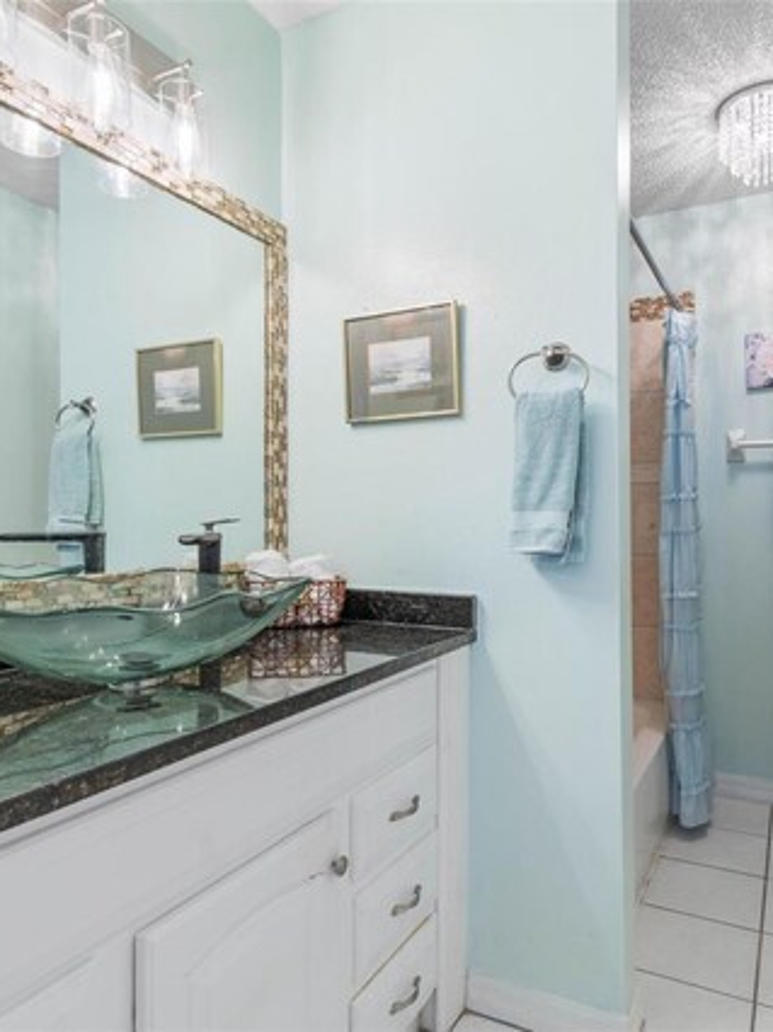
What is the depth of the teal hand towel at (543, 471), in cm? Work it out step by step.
Endpoints: (550, 388), (544, 557)
True span ≈ 36.1 cm
Span in pixels = √((550 - 544)² + (557 - 388)²) = 169 px
Focal length ≈ 710 px
Distance from the camera = focal length × true span / span in pixels = 710 × 36.1 / 169 = 151.7 cm
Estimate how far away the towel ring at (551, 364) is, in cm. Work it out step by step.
Endpoints: (506, 376), (590, 371)
True span ≈ 18.7 cm
Span in pixels = √((590 - 506)² + (376 - 371)²) = 84 px
Distance from the camera = focal length × true span / span in pixels = 710 × 18.7 / 84 = 158.1 cm
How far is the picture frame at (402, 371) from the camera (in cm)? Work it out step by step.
Endpoints: (402, 309), (402, 421)
True span ≈ 27.5 cm
Span in pixels = 421 - 309 = 112 px
Distance from the camera = focal length × true span / span in pixels = 710 × 27.5 / 112 = 174.3 cm
